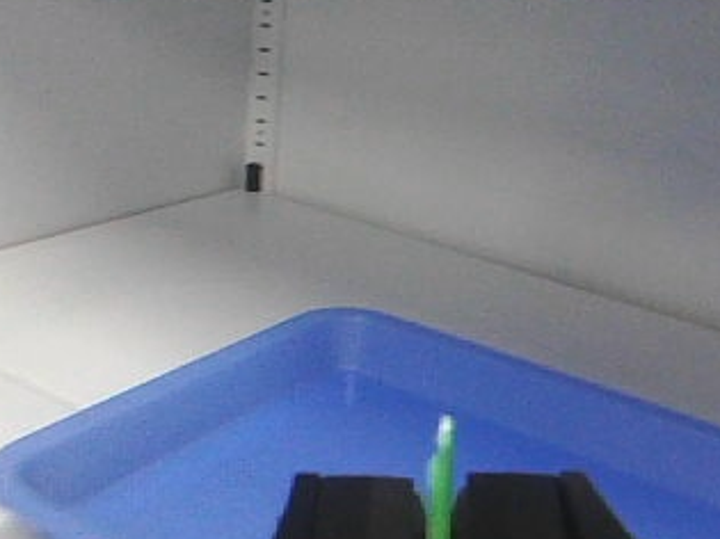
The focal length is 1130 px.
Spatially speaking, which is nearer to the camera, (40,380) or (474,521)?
(474,521)

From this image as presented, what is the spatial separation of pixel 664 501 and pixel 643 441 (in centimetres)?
3.4

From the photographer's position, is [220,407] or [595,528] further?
[220,407]

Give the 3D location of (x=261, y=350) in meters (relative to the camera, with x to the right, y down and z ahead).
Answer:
(-0.051, 0.043, 0.600)

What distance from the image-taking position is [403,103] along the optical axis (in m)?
0.88

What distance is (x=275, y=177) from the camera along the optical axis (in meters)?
0.97

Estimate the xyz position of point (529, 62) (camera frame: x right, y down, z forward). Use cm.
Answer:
(12.1, -14.8, 80.2)

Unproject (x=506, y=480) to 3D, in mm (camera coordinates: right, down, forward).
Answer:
(15, 22, 118)

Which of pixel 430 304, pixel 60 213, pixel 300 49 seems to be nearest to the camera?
pixel 430 304

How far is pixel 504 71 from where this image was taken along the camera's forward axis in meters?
0.82

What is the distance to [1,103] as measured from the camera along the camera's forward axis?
0.76 metres

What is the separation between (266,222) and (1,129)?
21.7cm

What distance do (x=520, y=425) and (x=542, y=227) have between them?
26.5cm

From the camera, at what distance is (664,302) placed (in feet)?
2.55

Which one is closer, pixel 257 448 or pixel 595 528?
pixel 595 528

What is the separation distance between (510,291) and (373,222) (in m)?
0.16

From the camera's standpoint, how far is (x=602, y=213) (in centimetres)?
79.2

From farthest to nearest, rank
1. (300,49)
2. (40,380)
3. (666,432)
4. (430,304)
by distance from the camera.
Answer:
(300,49), (430,304), (40,380), (666,432)

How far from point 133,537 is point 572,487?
1.315 feet

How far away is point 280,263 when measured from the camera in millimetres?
814

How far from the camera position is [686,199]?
75.2 centimetres

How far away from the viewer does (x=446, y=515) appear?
0.11 meters

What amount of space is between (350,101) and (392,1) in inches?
3.50
